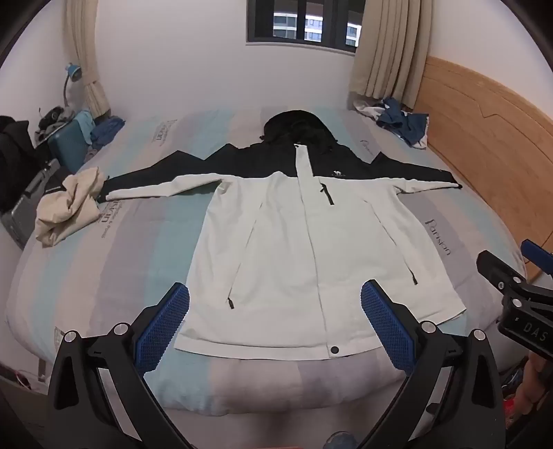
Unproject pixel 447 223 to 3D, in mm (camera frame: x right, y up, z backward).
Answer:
(588, 17, -562)

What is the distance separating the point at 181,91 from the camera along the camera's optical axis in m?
0.988

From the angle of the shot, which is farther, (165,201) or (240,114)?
(240,114)

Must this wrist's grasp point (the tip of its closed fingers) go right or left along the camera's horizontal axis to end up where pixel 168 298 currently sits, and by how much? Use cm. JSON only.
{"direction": "left", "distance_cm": 4.8}

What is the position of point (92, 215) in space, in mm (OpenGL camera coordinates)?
(-546, 40, -479)

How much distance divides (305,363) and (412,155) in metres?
1.063

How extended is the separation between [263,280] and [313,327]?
0.134 metres

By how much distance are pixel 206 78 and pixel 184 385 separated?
1331 millimetres

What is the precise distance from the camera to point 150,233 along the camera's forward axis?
0.485m

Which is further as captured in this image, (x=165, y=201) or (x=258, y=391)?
(x=165, y=201)

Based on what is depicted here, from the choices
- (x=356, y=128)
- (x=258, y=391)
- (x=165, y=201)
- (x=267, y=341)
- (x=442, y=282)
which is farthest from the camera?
(x=356, y=128)

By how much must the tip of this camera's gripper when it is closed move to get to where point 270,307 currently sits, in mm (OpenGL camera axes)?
(-7, -111, -250)

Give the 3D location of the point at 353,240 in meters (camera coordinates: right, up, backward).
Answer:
(0.190, -0.028, -0.500)

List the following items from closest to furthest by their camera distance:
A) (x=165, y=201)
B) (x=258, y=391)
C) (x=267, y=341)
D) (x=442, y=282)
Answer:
(x=258, y=391) < (x=267, y=341) < (x=442, y=282) < (x=165, y=201)

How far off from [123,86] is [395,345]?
1.530 metres

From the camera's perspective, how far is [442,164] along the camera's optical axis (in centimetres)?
85.9

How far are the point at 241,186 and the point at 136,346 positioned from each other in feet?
1.946

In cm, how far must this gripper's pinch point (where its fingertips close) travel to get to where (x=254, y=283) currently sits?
29.7

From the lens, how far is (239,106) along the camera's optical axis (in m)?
1.128

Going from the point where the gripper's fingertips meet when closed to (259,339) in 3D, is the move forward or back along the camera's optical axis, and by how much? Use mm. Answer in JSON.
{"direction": "forward", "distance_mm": 208}

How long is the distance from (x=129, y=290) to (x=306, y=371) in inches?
15.15

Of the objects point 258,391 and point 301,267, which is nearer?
point 258,391

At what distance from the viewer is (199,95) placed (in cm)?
103.0

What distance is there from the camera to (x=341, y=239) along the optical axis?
19.70 inches

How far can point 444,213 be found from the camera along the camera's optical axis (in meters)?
0.594

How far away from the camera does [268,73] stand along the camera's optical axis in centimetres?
99.2

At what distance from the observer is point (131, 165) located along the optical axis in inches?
28.04
